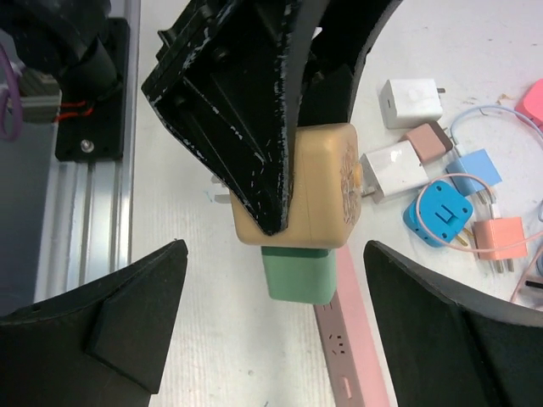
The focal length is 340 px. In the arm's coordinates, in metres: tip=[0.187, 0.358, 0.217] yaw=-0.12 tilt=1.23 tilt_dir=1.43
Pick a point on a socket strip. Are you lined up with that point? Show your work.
Socket strip: pixel (355, 372)
Going straight down, the gripper lands at: (271, 268)
Gap right in the image ≈ 0.074 m
Gap up in the image ≈ -0.068 m
Image right, in the arm's axes = (cos(yaw), sin(yaw)) = (cos(-0.12), sin(-0.12)) = (0.993, -0.120)
Image up, in the arm's axes = (-sin(yaw), cos(yaw)) = (0.120, 0.993)
Move = gap right × image right + gap up × image up = 0.074 × (0.993, -0.120) + (-0.068) × (0.120, 0.993) = (0.065, -0.076) m
New position = tip + move = (0.187, 0.358) + (0.065, -0.076) = (0.252, 0.282) m
Distance to move = √(0.065² + (-0.076)²) = 0.100 m
Lined up (within 0.02 m)? 0.100 ≥ 0.02, so no
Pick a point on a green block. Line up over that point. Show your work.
Green block: pixel (300, 275)
Going straight down, the gripper lands at: (271, 268)
Gap right in the image ≈ 0.017 m
Gap up in the image ≈ -0.005 m
Image right, in the arm's axes = (cos(yaw), sin(yaw)) = (cos(-0.12), sin(-0.12)) = (0.993, -0.120)
Image up, in the arm's axes = (-sin(yaw), cos(yaw)) = (0.120, 0.993)
Move = gap right × image right + gap up × image up = 0.017 × (0.993, -0.120) + (-0.005) × (0.120, 0.993) = (0.016, -0.007) m
New position = tip + move = (0.187, 0.358) + (0.016, -0.007) = (0.203, 0.351) m
Distance to move = √(0.016² + (-0.007)²) = 0.017 m
Lined up before the move (within 0.02 m)? 0.017 < 0.02, so yes
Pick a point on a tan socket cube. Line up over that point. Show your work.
Tan socket cube: pixel (327, 192)
Going straight down, the gripper lands at: (271, 268)
Gap right in the image ≈ 0.023 m
Gap up in the image ≈ 0.022 m
Image right, in the arm's axes = (cos(yaw), sin(yaw)) = (cos(-0.12), sin(-0.12)) = (0.993, -0.120)
Image up, in the arm's axes = (-sin(yaw), cos(yaw)) = (0.120, 0.993)
Move = gap right × image right + gap up × image up = 0.023 × (0.993, -0.120) + 0.022 × (0.120, 0.993) = (0.025, 0.019) m
New position = tip + move = (0.187, 0.358) + (0.025, 0.019) = (0.212, 0.377) m
Distance to move = √(0.025² + 0.019²) = 0.031 m
Lined up before the move (within 0.02 m)? 0.031 ≥ 0.02, so no
